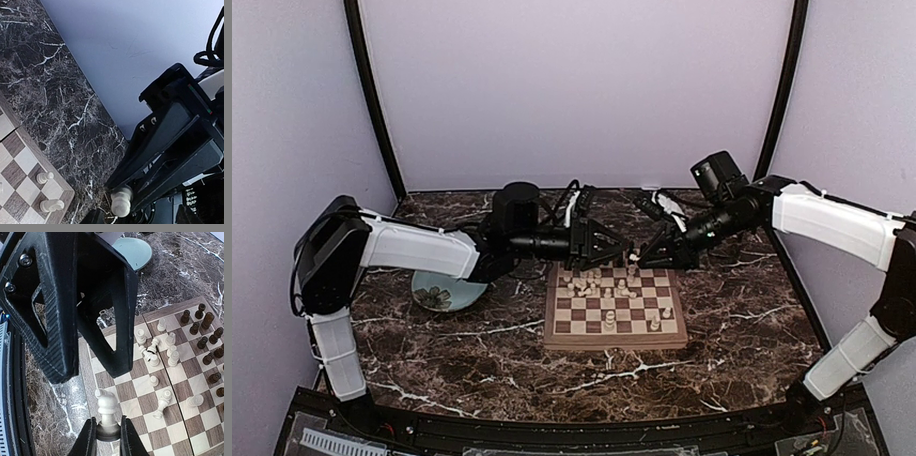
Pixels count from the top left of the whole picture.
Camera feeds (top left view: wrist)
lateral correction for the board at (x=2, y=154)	left
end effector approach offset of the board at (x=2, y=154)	10.1 centimetres
